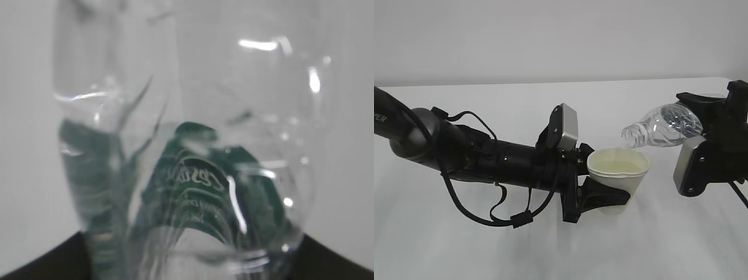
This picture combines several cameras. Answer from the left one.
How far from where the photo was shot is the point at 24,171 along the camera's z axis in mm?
273

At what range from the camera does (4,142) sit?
0.250 meters

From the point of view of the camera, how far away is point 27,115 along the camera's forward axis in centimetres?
28.0

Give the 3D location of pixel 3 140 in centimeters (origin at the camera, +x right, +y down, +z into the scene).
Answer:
(-15.9, 1.0, 24.8)

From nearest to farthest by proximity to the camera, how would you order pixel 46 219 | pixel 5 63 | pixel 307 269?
pixel 307 269
pixel 5 63
pixel 46 219

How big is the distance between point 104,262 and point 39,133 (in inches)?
10.50

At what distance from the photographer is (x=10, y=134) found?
0.256m

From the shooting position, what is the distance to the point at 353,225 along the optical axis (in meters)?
0.308

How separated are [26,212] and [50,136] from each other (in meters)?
0.082

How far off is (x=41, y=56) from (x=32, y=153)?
0.102 m

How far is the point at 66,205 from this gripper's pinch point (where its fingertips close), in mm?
270

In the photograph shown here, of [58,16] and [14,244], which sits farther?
[58,16]

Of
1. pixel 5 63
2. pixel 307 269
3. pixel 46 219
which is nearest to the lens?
pixel 307 269

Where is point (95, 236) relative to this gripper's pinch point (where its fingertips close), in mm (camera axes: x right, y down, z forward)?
(-24, 3, -44)

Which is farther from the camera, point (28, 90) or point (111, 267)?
point (28, 90)

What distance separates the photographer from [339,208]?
310mm

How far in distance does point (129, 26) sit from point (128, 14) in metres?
0.013

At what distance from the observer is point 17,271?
62 mm

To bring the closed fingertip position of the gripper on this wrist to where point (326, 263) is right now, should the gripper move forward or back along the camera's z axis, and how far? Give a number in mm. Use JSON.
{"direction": "back", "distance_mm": 58}

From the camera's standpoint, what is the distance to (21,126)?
271 mm

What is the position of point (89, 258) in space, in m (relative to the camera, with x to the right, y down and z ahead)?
(-0.023, 0.030, 0.067)

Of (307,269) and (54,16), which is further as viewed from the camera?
(54,16)

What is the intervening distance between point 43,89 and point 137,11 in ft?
0.445

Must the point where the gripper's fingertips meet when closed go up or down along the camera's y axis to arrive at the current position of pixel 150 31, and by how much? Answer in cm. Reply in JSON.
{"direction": "up", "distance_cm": 14.1}

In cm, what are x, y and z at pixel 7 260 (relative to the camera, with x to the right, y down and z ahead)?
(-15.5, 11.2, 24.7)

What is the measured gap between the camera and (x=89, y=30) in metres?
0.335
